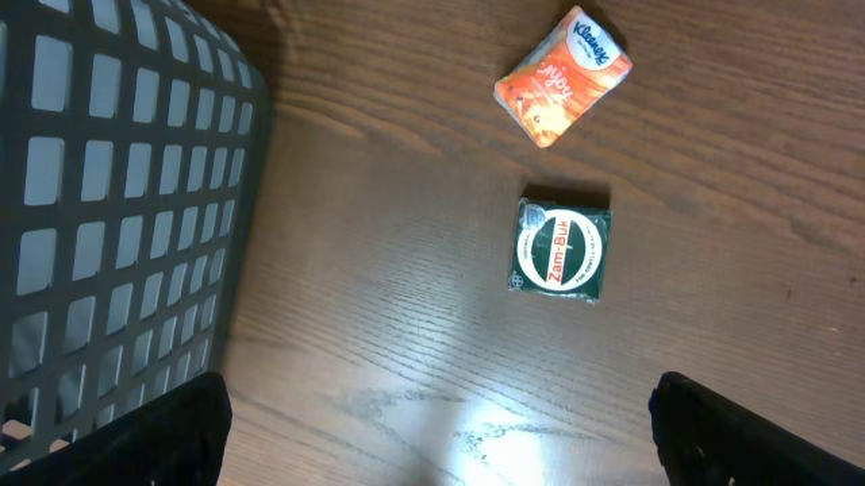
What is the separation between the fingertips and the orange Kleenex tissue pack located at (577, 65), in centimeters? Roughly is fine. About 24 cm from the orange Kleenex tissue pack located at (577, 65).
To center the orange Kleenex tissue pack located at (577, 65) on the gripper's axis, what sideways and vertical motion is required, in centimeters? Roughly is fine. The alignment correction needed for the orange Kleenex tissue pack located at (577, 65) in the gripper's own frame is 9 cm right and 5 cm up.
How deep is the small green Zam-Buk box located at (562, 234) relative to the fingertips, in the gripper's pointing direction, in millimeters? 196 mm ahead.
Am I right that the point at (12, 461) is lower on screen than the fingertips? Yes.
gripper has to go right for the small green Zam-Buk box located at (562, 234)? Yes
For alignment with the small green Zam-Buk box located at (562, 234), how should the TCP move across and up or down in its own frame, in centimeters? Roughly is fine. To center the small green Zam-Buk box located at (562, 234) on the tool axis, the gripper moves 8 cm right and 5 cm down.
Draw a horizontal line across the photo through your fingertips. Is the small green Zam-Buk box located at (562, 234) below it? No.
